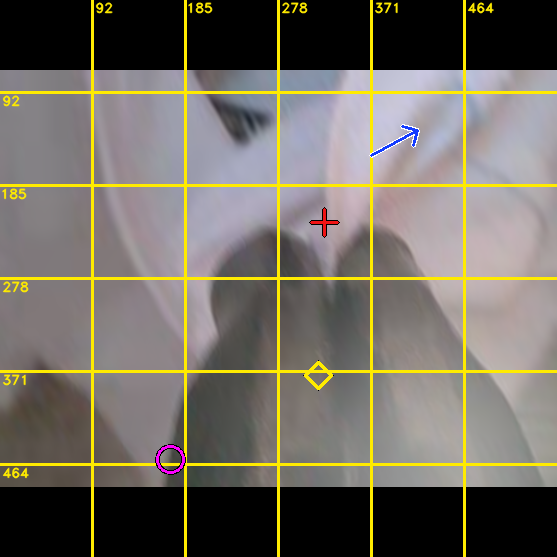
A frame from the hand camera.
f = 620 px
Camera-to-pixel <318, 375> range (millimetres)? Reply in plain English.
Somewhere near 65 millimeters.

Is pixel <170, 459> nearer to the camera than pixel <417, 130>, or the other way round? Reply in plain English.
Looks like pixel <170, 459>.

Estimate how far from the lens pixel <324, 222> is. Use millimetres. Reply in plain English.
The camera is 91 millimeters from pixel <324, 222>.

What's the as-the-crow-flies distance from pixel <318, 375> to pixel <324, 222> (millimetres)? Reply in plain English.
They're about 32 millimeters apart.

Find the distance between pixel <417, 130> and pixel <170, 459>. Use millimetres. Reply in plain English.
Estimated: 64 millimeters.

